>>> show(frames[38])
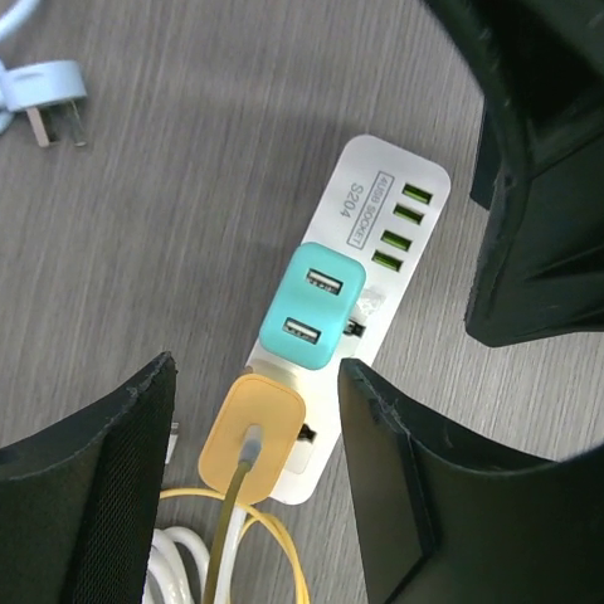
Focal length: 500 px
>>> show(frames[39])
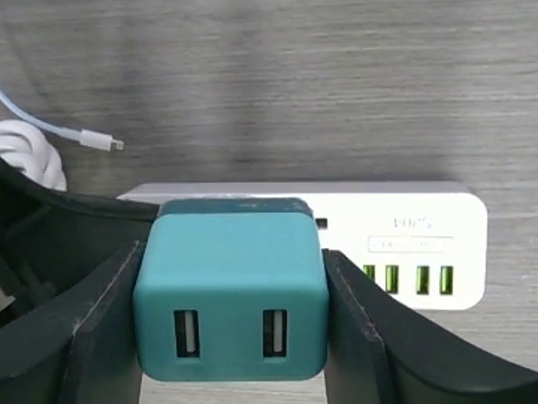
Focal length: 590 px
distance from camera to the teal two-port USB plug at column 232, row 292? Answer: Roughly 0.116 metres.
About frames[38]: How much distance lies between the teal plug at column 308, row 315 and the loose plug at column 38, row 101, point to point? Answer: They're about 0.158 metres apart.
